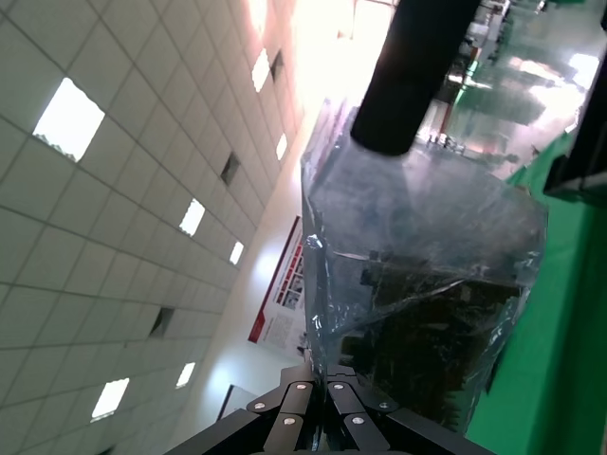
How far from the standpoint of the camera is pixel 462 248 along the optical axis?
16.3 centimetres

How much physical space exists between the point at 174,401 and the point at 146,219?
4.04 meters

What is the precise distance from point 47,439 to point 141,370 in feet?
4.12

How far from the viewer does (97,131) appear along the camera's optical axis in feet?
8.72

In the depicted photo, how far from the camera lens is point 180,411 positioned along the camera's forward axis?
6.54 metres

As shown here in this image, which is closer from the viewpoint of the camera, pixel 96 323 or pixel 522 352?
pixel 522 352

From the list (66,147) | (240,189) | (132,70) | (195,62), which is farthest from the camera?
(240,189)

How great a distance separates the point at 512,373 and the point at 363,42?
725.8 cm

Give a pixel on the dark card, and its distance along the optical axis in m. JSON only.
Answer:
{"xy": [426, 333], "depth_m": 0.161}

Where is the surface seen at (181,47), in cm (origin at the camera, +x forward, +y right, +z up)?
(317.1, -102.4, 152.9)

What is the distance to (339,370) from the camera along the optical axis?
15.6 centimetres

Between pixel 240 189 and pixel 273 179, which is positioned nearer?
pixel 240 189

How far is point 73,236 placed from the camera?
283.1 centimetres

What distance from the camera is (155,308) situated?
14.659 ft

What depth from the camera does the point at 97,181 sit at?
2.88 metres

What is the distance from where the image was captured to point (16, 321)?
2.59m

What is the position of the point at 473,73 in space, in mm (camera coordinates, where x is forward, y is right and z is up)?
(5848, 2737, 2417)

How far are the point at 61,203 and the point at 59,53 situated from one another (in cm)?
100.3
